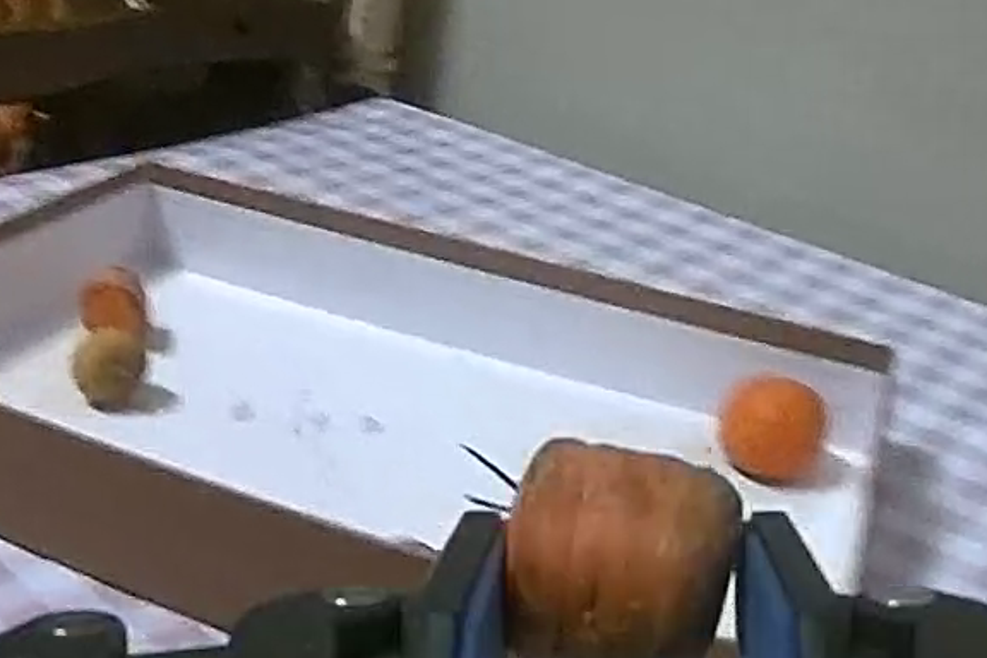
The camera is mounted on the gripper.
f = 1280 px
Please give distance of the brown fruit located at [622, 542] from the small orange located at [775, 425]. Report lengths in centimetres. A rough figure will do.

32 centimetres

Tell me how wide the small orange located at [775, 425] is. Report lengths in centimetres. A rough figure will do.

4 centimetres

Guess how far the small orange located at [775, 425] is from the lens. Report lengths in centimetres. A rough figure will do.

44 centimetres

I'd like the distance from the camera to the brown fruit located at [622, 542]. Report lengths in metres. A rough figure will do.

0.13 metres

